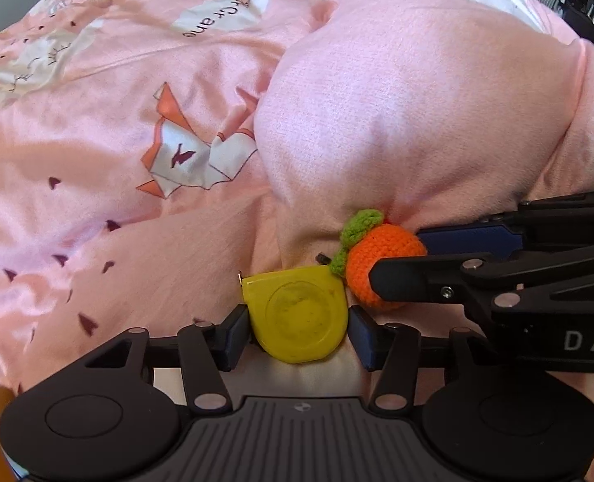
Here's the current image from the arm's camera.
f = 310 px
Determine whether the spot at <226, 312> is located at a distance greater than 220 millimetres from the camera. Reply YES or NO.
NO
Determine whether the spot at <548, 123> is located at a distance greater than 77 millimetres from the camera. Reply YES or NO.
YES
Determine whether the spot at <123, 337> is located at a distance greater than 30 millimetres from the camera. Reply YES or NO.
YES
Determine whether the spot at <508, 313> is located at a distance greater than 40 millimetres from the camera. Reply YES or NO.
YES
